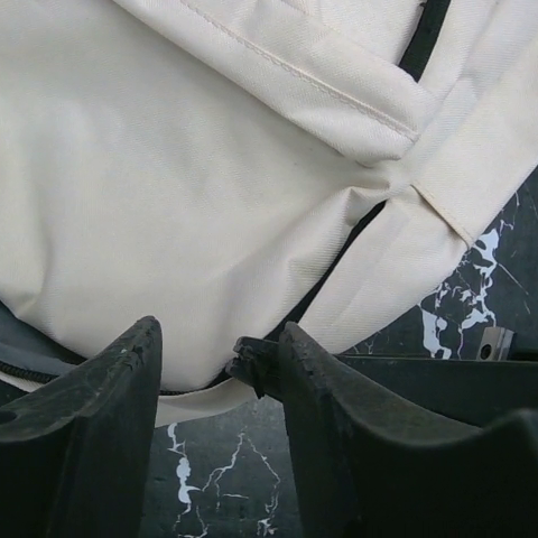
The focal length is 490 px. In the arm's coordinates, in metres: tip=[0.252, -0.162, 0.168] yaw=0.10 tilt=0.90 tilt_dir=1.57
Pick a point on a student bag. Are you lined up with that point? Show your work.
Student bag: at (95, 168)
Spot straight below the gripper: (199, 314)
Error right in the picture ~ -0.051 m
Error up in the picture ~ 0.072 m
Picture right, in the arm's axes = (cos(yaw), sin(yaw)) = (cos(0.10), sin(0.10)) = (0.995, 0.100)
Picture up, in the arm's axes = (-sin(yaw), cos(yaw)) = (-0.100, 0.995)
Move = error right * picture right + error up * picture up = -0.051 * (0.995, 0.100) + 0.072 * (-0.100, 0.995) = (-0.058, 0.067) m
New position = tip + move = (0.252, -0.162) + (-0.058, 0.067) = (0.194, -0.095) m
Distance to move = sqrt((-0.058)**2 + 0.067**2) = 0.089 m
Lined up (within 0.02 m)? 0.089 >= 0.02, so no
